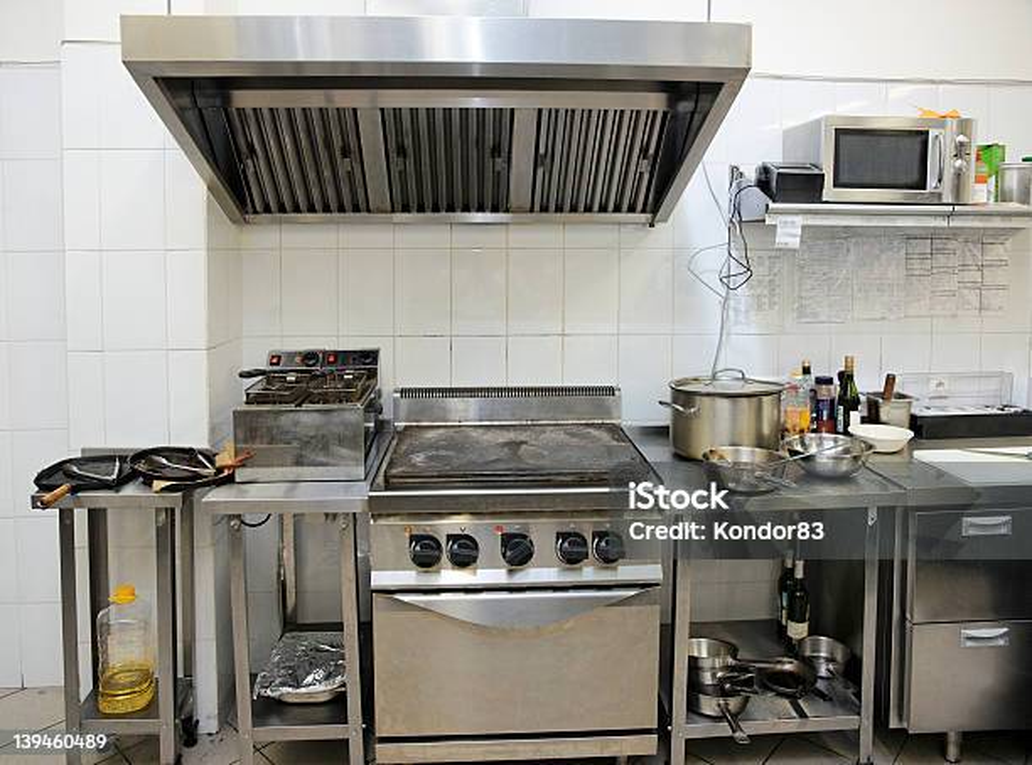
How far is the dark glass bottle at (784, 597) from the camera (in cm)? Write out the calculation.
Opposite edges: (789, 556), (779, 636)
True size ≈ 27.3 cm
Size in the image = sqrt((789 - 779)^2 + (636 - 556)^2) = 81 px
Focal length ≈ 910 px
Distance from the camera = focal length * true size / size in the image = 910 * 27.3 / 81 = 306.7 cm
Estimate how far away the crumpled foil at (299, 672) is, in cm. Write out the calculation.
Opposite edges: (255, 679), (346, 679)
True size ≈ 27.1 cm
Size in the image = 346 - 255 = 91 px
Distance from the camera = focal length * true size / size in the image = 910 * 27.1 / 91 = 271.0 cm
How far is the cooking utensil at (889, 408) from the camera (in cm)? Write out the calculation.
Opposite edges: (865, 410), (912, 410)
True size ≈ 15.2 cm
Size in the image = 912 - 865 = 47 px
Distance from the camera = focal length * true size / size in the image = 910 * 15.2 / 47 = 294.3 cm
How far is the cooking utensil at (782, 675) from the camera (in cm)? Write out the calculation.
Opposite edges: (756, 672), (816, 681)
True size ≈ 18.6 cm
Size in the image = sqrt((816 - 756)^2 + (681 - 672)^2) = 61 px
Distance from the camera = focal length * true size / size in the image = 910 * 18.6 / 61 = 277.5 cm
